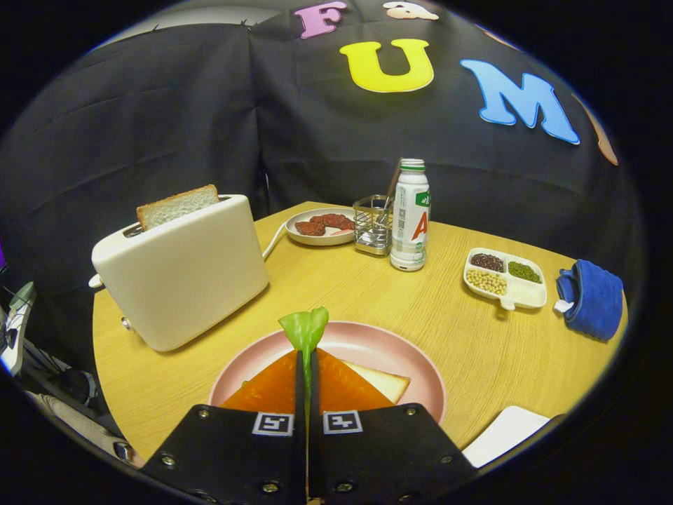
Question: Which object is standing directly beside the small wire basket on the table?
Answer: A white bottle is standing next to the wire basket.

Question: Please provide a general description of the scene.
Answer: A wooden table is set with food and kitchen items, including a toaster holding bread, a bottle, a divided dish of beans and a pink plate. A gripper in the foreground holds a green leaf above the plate. Behind the table hangs a dark cloth decorated with colourful letters.

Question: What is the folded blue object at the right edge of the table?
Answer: A folded blue cloth.

Question: Estimate the true distance between the white bottle at x=410, y=214 and the black cloth wall at x=168, y=119.
Answer: 0.896 m

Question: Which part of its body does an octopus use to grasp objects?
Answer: An octopus grasps objects with its arms, which are lined with suckers.

